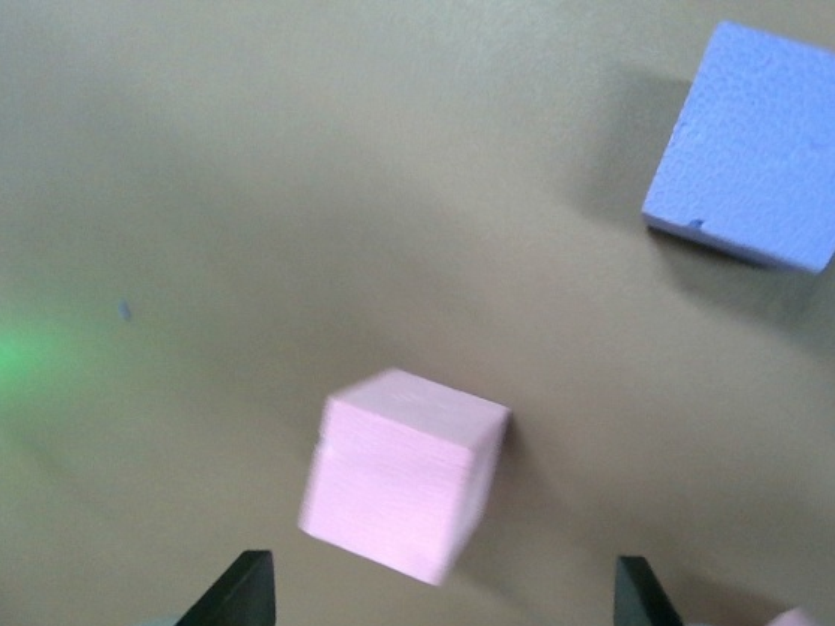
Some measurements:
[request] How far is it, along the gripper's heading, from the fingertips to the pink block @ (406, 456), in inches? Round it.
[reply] Approximately 2 in.
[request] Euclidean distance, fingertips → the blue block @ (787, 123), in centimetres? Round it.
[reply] Approximately 17 cm.
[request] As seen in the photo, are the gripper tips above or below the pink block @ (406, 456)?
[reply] Below.
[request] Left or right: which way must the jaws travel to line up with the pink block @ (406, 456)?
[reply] Left.
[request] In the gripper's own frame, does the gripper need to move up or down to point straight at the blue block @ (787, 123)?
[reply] Up.
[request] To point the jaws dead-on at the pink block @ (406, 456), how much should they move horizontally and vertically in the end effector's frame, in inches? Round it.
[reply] 1 in to the left, 1 in up.
